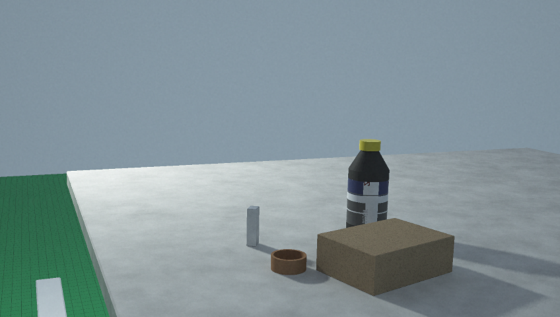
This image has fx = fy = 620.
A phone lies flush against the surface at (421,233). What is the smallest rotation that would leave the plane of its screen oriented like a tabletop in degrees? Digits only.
0

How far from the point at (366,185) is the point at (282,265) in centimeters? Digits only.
20.0

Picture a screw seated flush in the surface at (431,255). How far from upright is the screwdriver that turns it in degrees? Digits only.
90

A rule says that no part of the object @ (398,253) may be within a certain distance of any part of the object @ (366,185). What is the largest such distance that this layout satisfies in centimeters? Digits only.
5.9

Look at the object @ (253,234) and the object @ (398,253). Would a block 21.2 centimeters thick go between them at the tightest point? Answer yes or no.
No

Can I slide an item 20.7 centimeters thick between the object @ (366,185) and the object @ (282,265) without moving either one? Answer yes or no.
No

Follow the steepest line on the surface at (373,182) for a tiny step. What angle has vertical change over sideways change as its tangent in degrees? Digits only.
89

